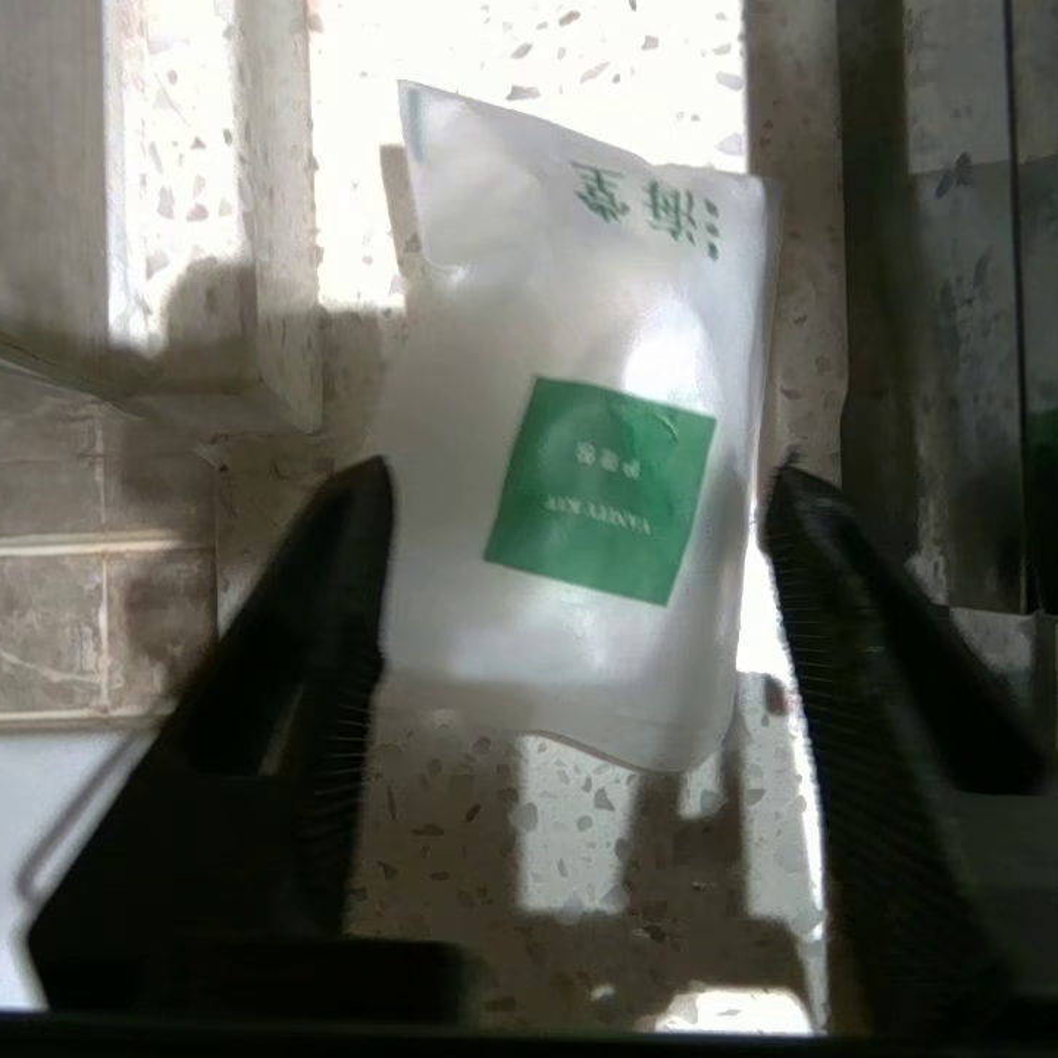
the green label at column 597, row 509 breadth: 0.029 metres
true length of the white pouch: 0.091 metres
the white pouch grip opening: 0.059 metres
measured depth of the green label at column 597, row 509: 0.144 metres
